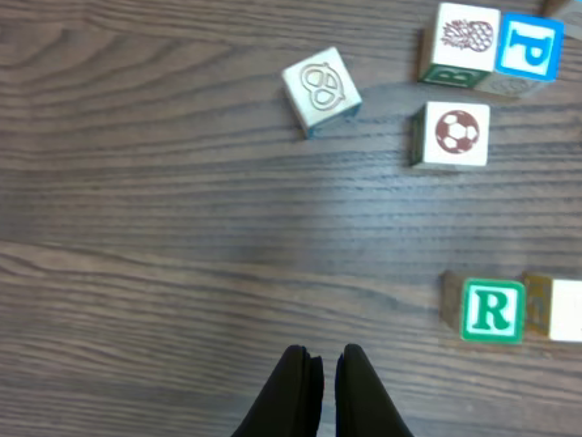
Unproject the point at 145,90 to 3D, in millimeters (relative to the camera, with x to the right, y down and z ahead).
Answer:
(-80, -70, 238)

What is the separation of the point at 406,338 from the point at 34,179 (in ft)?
0.73

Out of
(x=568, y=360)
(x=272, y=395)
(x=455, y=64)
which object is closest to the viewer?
(x=272, y=395)

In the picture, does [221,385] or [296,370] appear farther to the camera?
[221,385]

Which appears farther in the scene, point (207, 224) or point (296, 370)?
point (207, 224)

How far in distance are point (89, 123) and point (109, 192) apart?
0.04 metres

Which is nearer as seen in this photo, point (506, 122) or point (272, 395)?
point (272, 395)

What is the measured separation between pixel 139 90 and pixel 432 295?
19.7 centimetres

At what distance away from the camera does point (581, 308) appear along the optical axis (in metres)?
0.20

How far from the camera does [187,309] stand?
23.7cm

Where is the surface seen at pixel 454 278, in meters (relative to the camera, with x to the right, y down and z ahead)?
(0.085, 0.031, 0.217)

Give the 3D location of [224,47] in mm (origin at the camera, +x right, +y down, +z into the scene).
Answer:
(-37, -94, 236)

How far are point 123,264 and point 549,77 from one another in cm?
23.9

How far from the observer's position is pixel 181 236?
237 millimetres

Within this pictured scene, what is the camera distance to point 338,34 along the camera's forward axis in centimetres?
23.3

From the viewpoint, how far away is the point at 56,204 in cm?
24.1

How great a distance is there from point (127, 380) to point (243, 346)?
2.65 inches

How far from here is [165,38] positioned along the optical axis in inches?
9.36

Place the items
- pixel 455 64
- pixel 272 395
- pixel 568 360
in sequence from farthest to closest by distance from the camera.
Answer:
pixel 568 360
pixel 455 64
pixel 272 395

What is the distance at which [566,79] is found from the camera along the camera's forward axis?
0.739ft

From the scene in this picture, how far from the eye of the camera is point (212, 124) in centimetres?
23.6

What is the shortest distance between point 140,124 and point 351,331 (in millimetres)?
162

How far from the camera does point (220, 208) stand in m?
0.24
